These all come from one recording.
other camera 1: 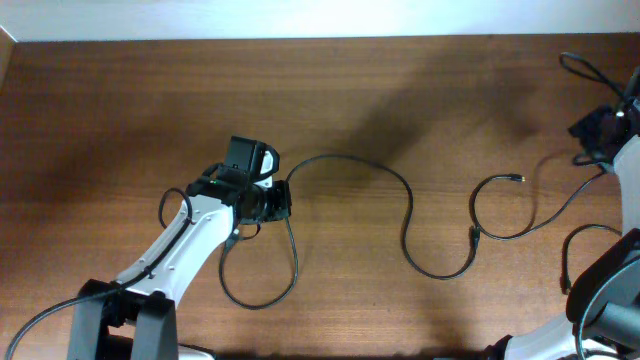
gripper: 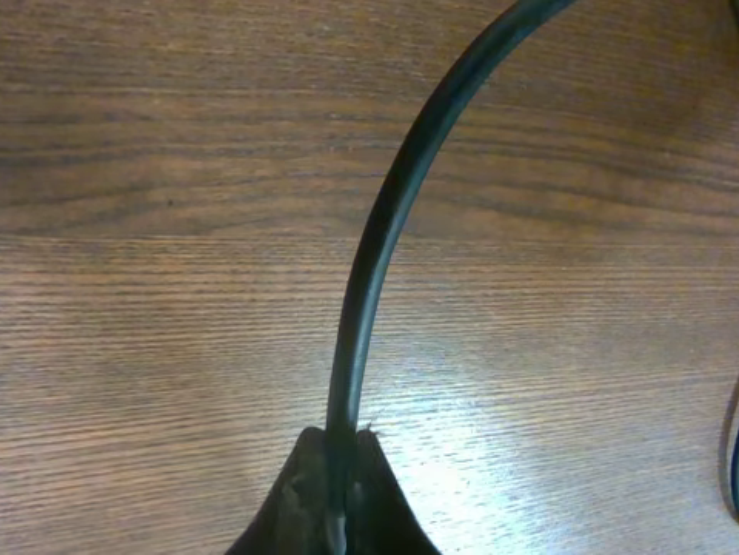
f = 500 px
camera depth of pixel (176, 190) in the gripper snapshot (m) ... 0.134
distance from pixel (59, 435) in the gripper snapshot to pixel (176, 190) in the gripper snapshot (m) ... 0.075
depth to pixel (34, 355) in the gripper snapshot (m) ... 0.127
